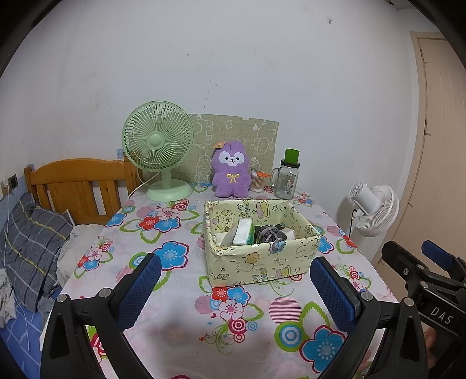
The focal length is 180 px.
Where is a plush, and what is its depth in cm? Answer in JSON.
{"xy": [231, 172], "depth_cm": 62.0}
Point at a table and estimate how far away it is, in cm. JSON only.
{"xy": [181, 326], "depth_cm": 21.6}
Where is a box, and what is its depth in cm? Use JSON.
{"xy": [262, 262], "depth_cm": 27.7}
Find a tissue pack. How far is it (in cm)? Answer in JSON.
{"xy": [243, 232], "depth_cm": 27.9}
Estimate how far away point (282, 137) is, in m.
0.702
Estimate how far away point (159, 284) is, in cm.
28.4
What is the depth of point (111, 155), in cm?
63.5
